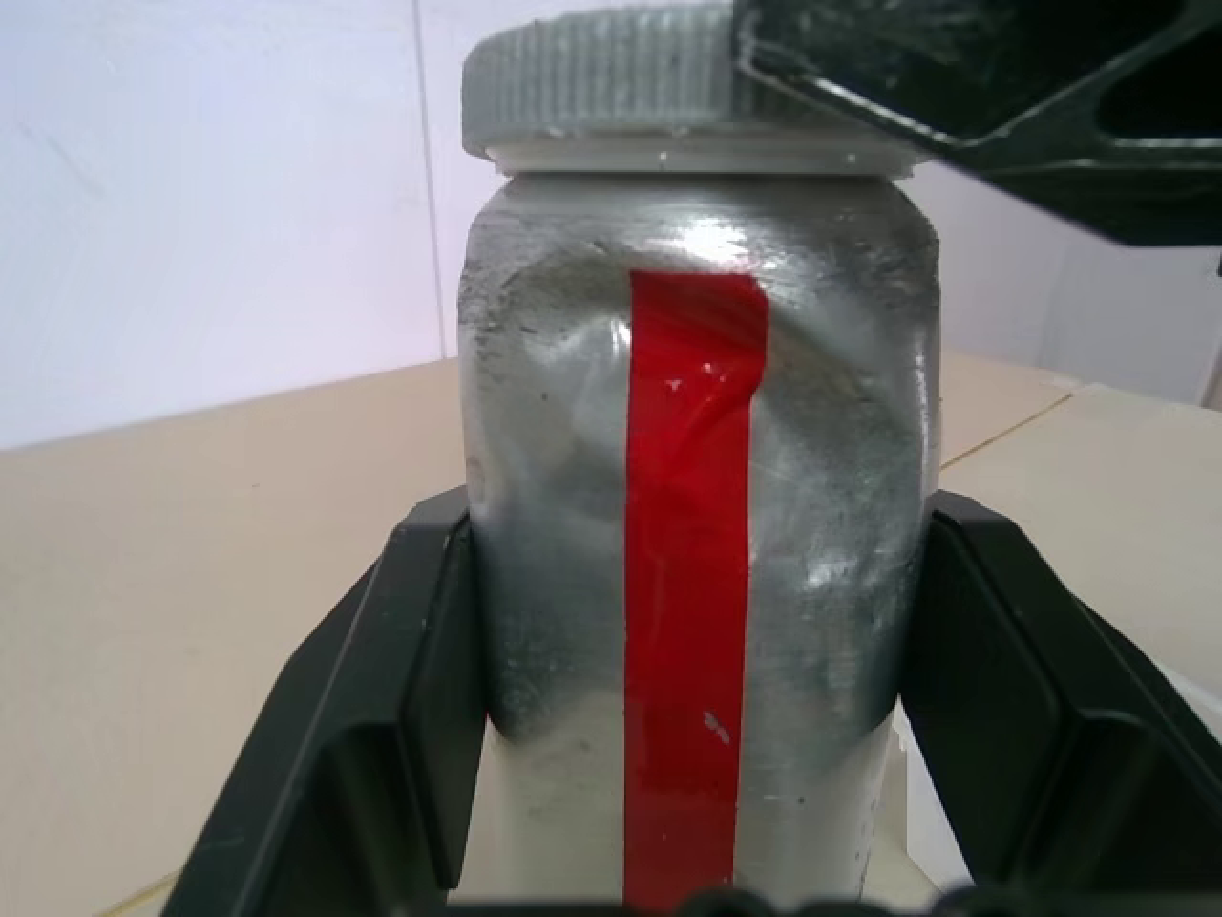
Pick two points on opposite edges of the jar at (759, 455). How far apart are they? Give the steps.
Real size ≈ 4.6 cm
Edges: (469, 460), (935, 452)
Apparent size = sqrt((935 - 469)^2 + (460 - 452)^2) = 466 px
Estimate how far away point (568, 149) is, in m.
0.064
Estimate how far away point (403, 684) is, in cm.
6.1
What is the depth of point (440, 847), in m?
0.066
